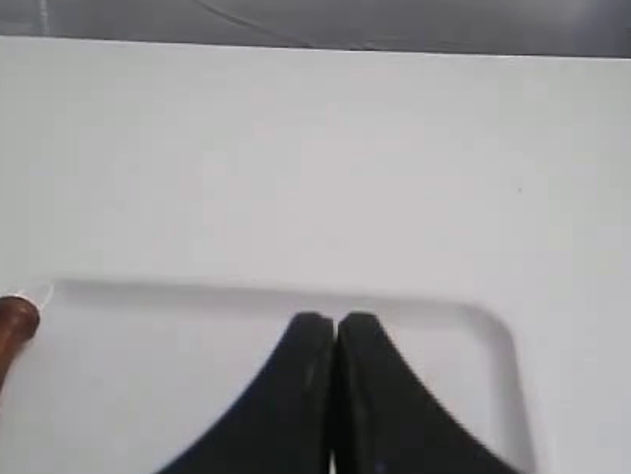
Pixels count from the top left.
* **true distance point <559, 287> to point <489, 162>:** 0.137m
* **camera depth of point <164, 175>:** 0.512m
* **point <284, 383>-point <559, 287> closer to camera:** point <284, 383>
* **point <19, 34> distance from viewpoint:** 0.795m
* **point <168, 425> distance from lens:** 0.342m
